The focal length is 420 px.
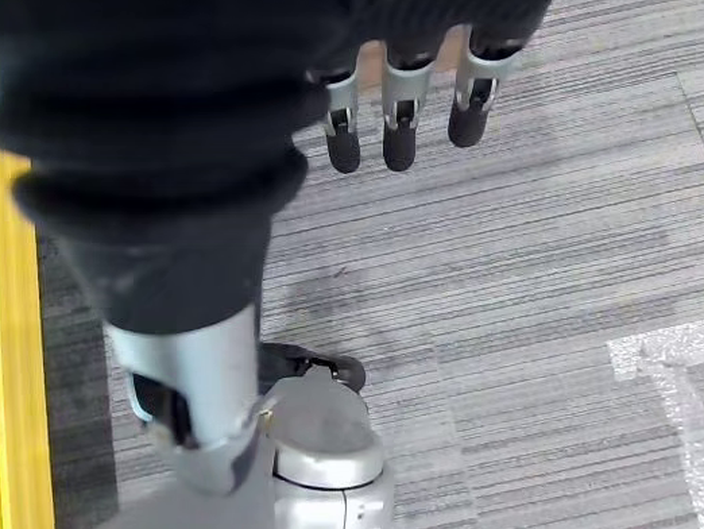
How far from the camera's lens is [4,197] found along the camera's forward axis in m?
0.439

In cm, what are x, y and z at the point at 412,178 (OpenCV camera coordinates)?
(9.2, -13.2, 66.2)

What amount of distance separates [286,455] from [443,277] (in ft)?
1.368

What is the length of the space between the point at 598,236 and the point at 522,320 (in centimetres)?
16.6

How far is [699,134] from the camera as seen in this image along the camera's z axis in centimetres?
65.8

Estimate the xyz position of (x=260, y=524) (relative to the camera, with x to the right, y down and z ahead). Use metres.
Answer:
(-0.050, 0.141, 0.229)

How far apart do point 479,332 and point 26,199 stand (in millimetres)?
618

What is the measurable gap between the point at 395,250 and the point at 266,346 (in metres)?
0.238

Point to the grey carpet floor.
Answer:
(565,325)

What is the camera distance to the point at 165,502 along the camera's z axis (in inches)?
7.81

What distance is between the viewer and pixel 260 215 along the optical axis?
65mm

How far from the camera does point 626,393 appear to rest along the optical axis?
0.599m

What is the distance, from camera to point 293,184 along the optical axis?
0.069 m

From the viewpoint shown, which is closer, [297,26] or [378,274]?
[297,26]

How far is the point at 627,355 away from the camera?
608 millimetres

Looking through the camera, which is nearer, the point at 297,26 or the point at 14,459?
the point at 297,26

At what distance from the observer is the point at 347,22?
6.8cm

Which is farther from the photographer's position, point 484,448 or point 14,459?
point 484,448
